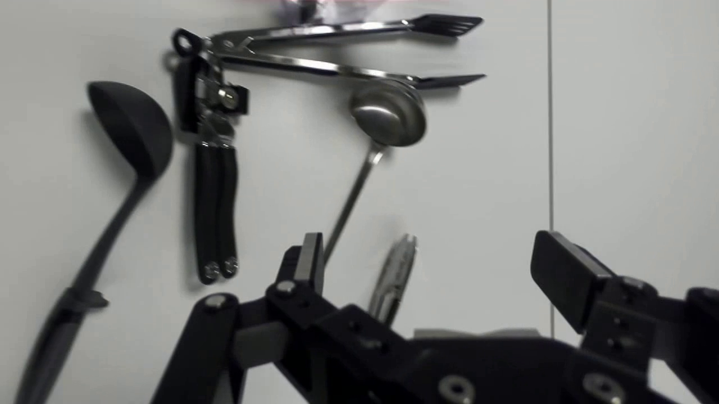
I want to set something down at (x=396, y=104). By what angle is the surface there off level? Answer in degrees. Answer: 63 deg
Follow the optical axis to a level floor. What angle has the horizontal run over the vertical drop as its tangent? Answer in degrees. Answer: 24 deg
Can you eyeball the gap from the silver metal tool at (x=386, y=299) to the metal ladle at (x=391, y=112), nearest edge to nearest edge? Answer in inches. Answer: 2.5 inches
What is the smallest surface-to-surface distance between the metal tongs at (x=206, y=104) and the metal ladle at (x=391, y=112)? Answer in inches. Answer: 4.1 inches
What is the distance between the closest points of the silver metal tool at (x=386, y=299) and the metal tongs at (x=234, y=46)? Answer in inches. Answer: 7.0 inches
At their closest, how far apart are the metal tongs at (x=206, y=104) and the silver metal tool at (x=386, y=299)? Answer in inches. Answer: 6.6 inches
